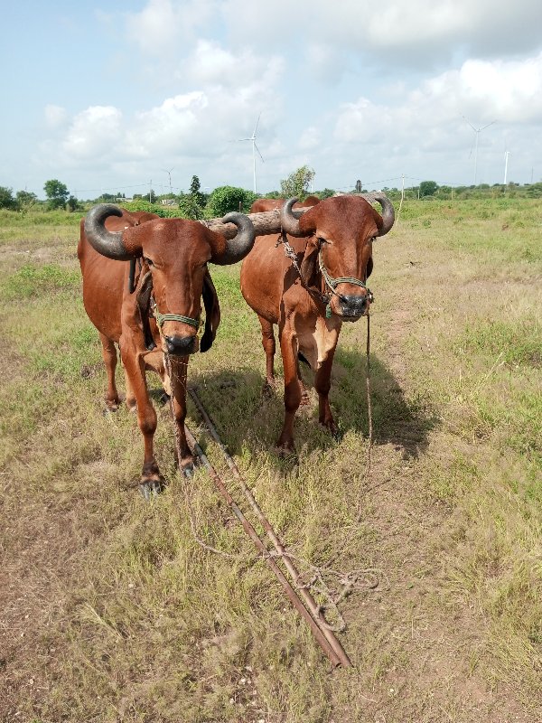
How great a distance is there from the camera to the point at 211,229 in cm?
431

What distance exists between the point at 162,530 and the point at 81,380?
11.6ft

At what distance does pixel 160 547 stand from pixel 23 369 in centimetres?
463

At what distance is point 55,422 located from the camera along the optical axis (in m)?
5.72

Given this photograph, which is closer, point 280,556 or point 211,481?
point 280,556

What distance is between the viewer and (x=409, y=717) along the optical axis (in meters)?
2.64

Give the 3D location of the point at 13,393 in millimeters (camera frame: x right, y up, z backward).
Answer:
(-3251, -404, -6348)

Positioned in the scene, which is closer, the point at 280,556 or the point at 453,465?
the point at 280,556

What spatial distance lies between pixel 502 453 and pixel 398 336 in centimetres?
398

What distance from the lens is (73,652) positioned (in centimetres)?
298

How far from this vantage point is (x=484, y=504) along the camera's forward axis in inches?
158

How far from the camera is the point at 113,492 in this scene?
14.6ft

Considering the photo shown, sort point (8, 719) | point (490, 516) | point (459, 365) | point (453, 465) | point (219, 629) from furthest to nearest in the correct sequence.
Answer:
point (459, 365) → point (453, 465) → point (490, 516) → point (219, 629) → point (8, 719)

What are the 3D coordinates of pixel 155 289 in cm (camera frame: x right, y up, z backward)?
(-83, 52, -361)

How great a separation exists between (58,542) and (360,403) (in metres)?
3.59

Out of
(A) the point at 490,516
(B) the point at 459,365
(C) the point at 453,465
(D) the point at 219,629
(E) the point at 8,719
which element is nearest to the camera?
(E) the point at 8,719

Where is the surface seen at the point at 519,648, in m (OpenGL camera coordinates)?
(1.42, -1.64, -2.87)

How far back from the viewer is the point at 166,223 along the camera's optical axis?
3.67 meters

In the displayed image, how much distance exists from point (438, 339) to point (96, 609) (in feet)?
20.1

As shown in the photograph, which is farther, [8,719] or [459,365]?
[459,365]

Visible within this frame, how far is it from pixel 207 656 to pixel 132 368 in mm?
2429

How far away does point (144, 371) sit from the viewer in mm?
4535

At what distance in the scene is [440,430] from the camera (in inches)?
211
